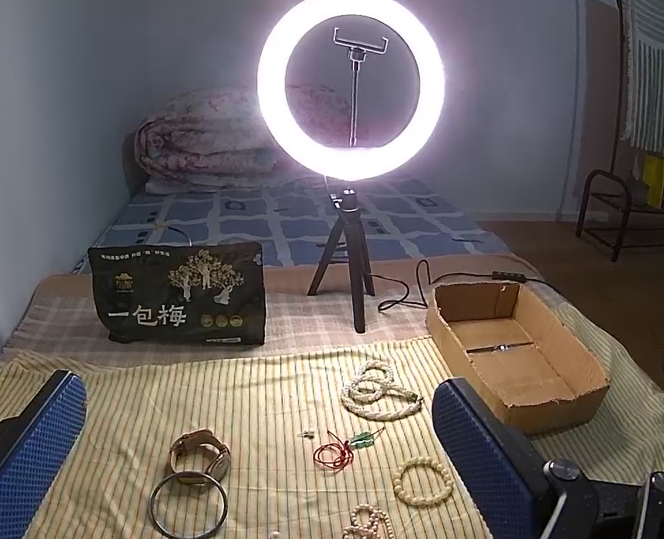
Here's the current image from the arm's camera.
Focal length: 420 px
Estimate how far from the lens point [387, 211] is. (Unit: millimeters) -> Approximately 1195mm.
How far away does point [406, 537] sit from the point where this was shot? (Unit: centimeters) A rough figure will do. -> Approximately 32cm.
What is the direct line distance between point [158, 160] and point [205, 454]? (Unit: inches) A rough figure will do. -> Approximately 41in.
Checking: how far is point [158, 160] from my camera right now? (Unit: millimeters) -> Approximately 1188mm.
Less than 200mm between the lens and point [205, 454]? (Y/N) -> N.
